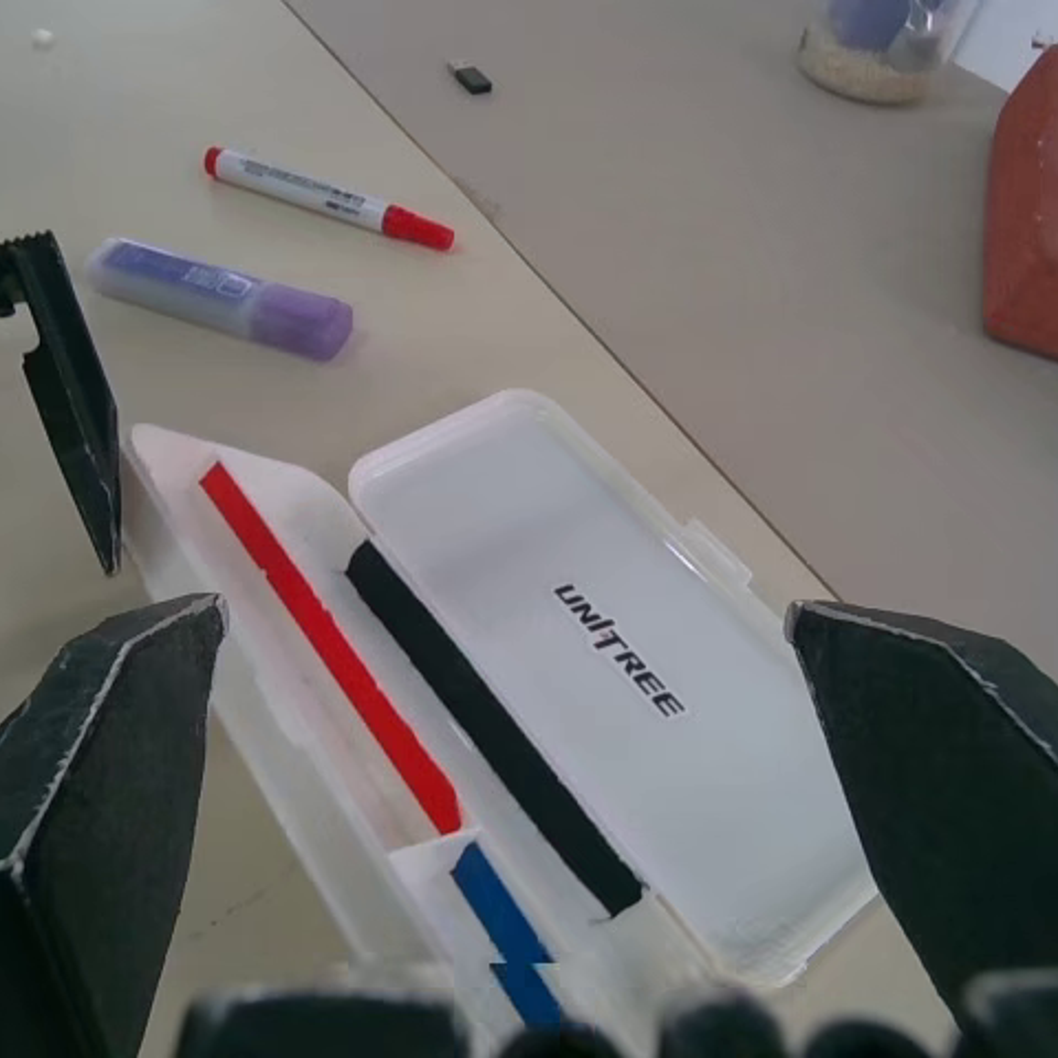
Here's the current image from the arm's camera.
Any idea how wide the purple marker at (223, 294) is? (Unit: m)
Approx. 0.024 metres
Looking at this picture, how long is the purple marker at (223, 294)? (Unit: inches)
Approx. 4.3 inches
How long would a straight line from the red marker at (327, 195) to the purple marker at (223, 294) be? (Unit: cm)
Approx. 9.1 centimetres
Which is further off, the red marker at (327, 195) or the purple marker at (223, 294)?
The red marker
